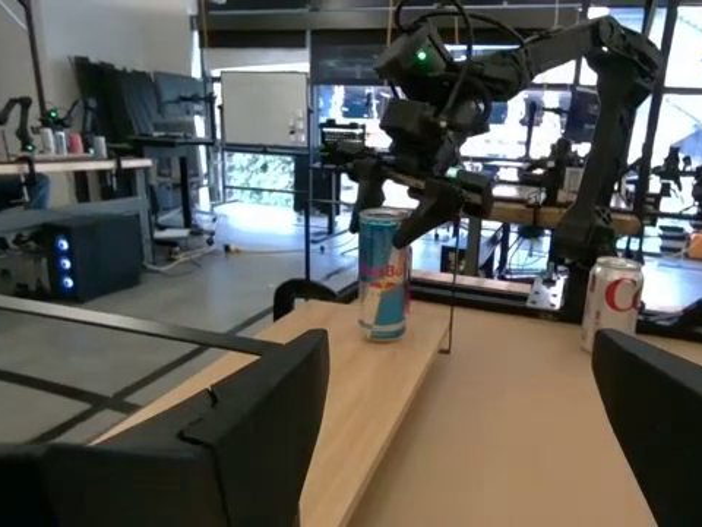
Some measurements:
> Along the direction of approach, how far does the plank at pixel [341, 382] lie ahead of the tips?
27.4 centimetres
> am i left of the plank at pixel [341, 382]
no
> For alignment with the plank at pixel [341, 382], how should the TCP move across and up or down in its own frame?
left by 8.1 centimetres, down by 19.1 centimetres
